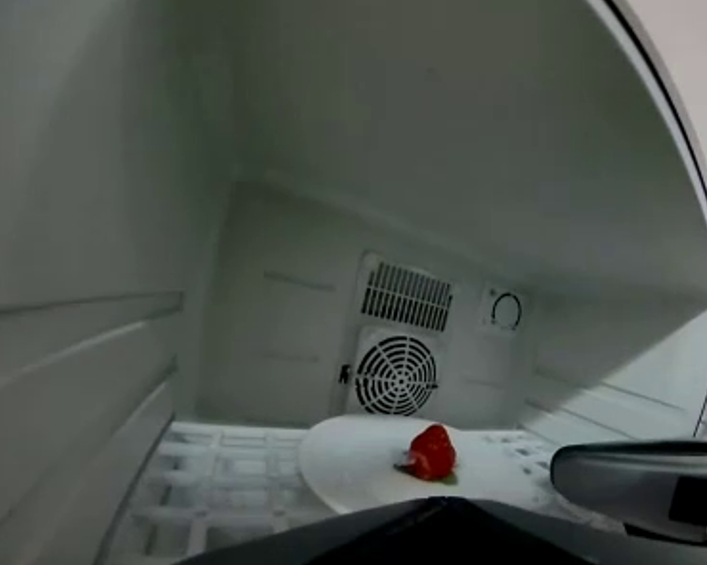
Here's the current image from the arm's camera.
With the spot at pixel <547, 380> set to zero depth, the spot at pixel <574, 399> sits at -3.6 centimetres.
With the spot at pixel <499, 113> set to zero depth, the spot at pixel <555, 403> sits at 13.6 centimetres.
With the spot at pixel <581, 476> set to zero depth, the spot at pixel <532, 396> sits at 18.7 centimetres.
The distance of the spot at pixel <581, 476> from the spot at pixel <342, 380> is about 19.1 centimetres.
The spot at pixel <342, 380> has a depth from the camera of 23.6 centimetres.
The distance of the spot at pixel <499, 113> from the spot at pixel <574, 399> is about 27.3 centimetres.
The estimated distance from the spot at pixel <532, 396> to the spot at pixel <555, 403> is 3.2 centimetres.
